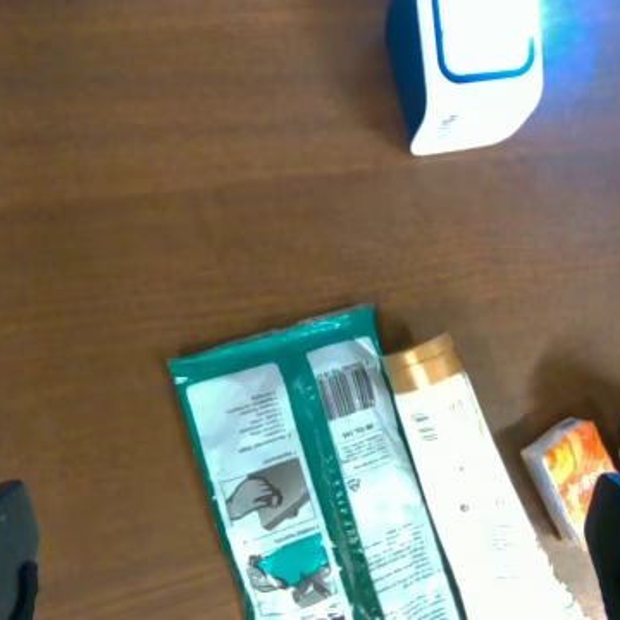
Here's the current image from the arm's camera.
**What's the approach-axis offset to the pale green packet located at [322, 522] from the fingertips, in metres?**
0.187 m.

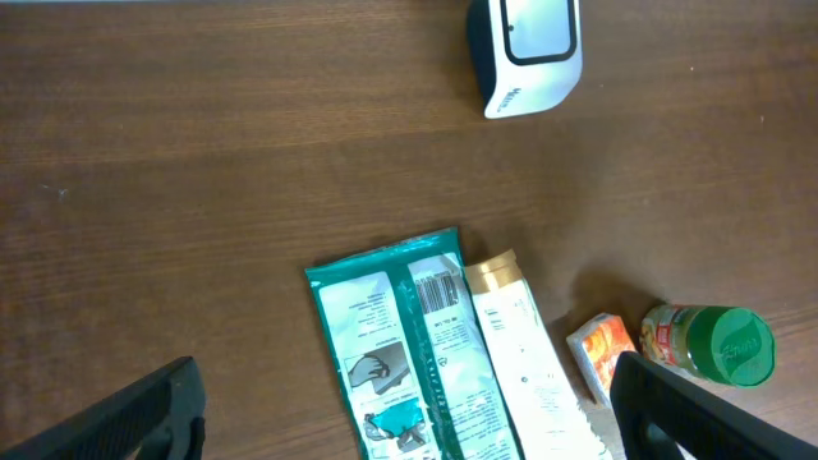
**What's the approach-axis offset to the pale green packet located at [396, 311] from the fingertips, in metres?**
0.224 m.

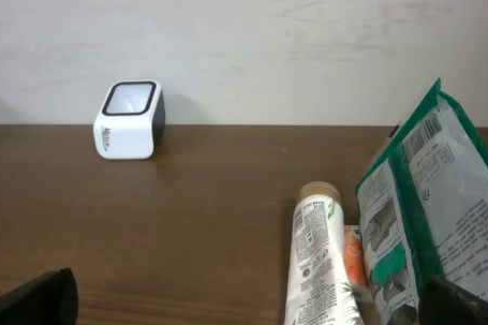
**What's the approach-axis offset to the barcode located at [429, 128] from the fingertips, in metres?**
0.188 m.

